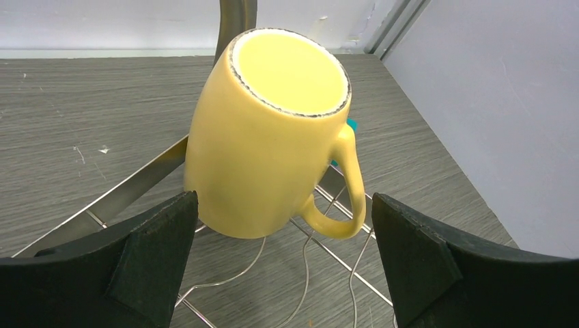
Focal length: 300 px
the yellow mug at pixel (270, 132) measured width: 7.9 centimeters
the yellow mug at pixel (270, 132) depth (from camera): 11.6 centimeters
